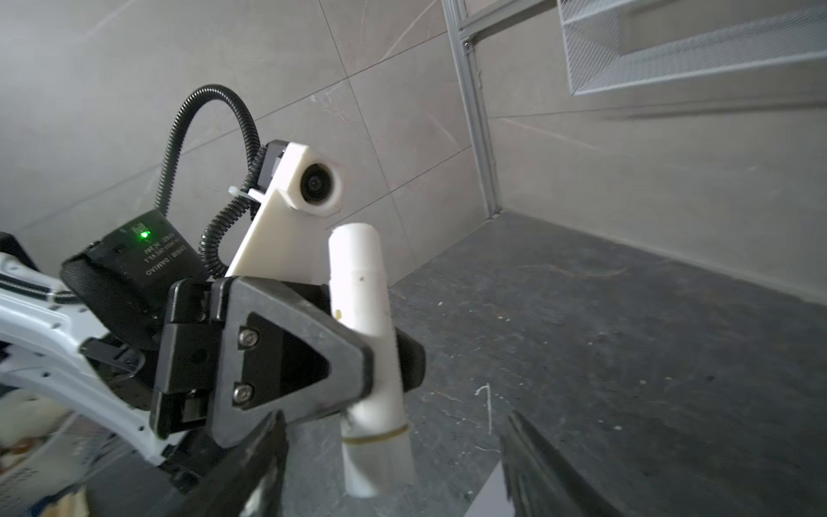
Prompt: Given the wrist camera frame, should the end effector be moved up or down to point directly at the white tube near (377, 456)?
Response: down

